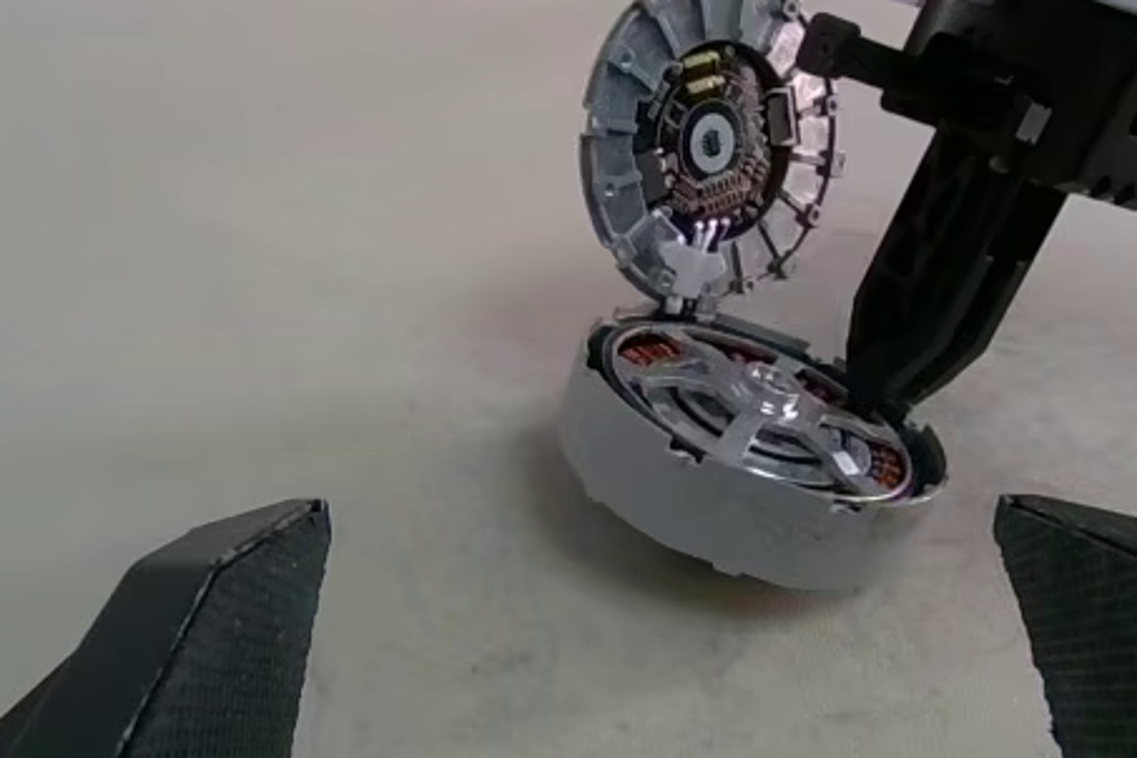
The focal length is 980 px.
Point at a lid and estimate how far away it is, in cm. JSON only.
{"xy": [711, 161], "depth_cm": 25.1}
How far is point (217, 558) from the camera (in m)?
0.078
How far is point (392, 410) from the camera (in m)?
0.272
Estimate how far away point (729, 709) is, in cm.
21.0
